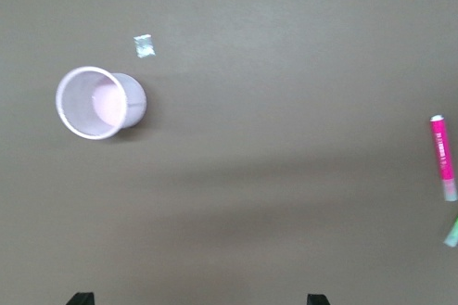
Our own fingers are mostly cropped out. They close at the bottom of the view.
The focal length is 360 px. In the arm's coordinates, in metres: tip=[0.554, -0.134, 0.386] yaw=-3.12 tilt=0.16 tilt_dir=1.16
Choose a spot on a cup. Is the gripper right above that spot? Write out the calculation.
Cup: at (101, 102)
Going straight down, the gripper lands at: (235, 147)
Error right in the picture ≈ -0.202 m
Error up in the picture ≈ 0.071 m
Picture right, in the arm's axes = (cos(yaw), sin(yaw)) = (cos(-3.12), sin(-3.12)) = (-1.000, -0.022)
Picture up, in the arm's axes = (-sin(yaw), cos(yaw)) = (0.022, -1.000)
Move = error right · picture right + error up · picture up = -0.202 · (-1.000, -0.022) + 0.071 · (0.022, -1.000) = (0.204, -0.067) m
New position = tip + move = (0.554, -0.134) + (0.204, -0.067) = (0.758, -0.201) m
Length of the move = √(0.204² + (-0.067)²) = 0.215 m
Lined up (within 0.02 m)? 0.215 ≥ 0.02, so no
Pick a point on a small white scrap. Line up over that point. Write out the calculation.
Small white scrap: at (144, 45)
Going straight down, the gripper lands at: (235, 147)
Error right in the picture ≈ -0.132 m
Error up in the picture ≈ 0.152 m
Picture right, in the arm's axes = (cos(yaw), sin(yaw)) = (cos(-3.12), sin(-3.12)) = (-1.000, -0.022)
Picture up, in the arm's axes = (-sin(yaw), cos(yaw)) = (0.022, -1.000)
Move = error right · picture right + error up · picture up = -0.132 · (-1.000, -0.022) + 0.152 · (0.022, -1.000) = (0.135, -0.149) m
New position = tip + move = (0.554, -0.134) + (0.135, -0.149) = (0.689, -0.283) m
Length of the move = √(0.135² + (-0.149)²) = 0.201 m
Lined up already (within 0.02 m)? 0.201 ≥ 0.02, so no
